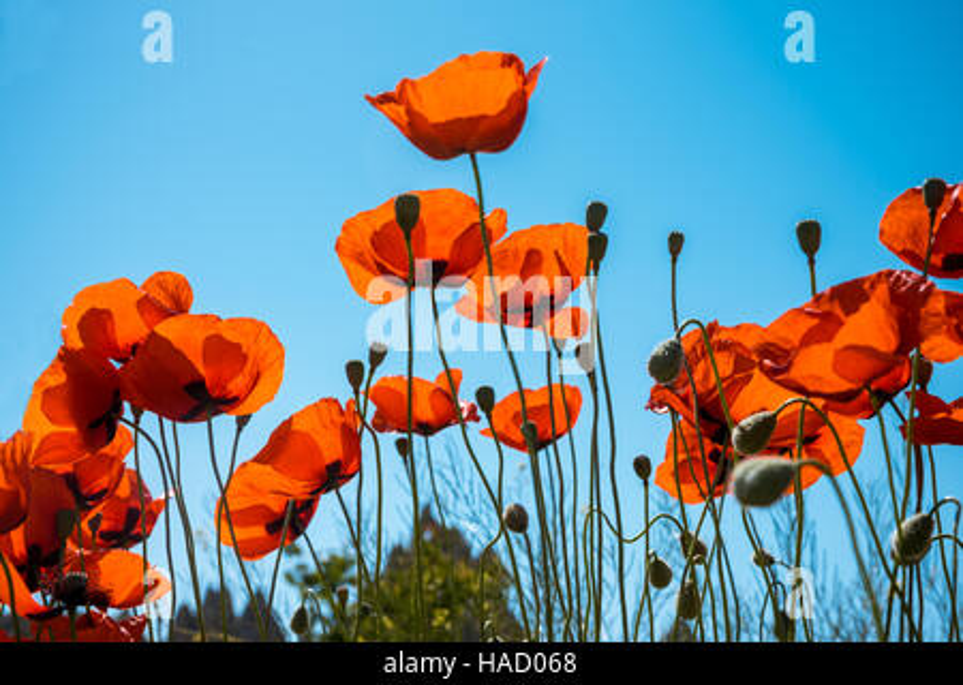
The distance between the lens and the red poppy flower at pixel [739, 407] is 611 millimeters.
Along the camera's viewing axis, the orange poppy flower at pixel [463, 103] is 590 millimeters out.
Physically, the seed pod at pixel [762, 480] is about 20 millimeters in length.
To fit around the seed pod at pixel [762, 480], the fingers should spread 14 millimeters.
To fit around the red poppy flower at pixel [739, 407], the fingers should spread 74 millimeters.
